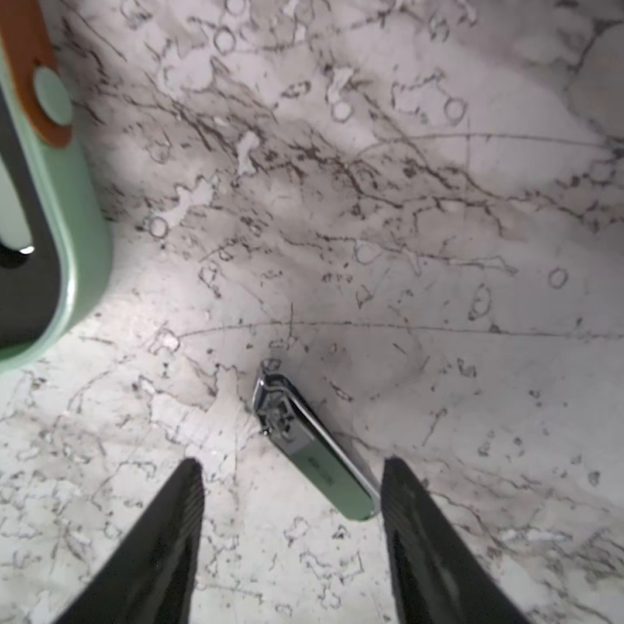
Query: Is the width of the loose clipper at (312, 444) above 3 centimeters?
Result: no
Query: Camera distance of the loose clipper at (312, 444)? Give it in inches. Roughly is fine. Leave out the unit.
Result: 4
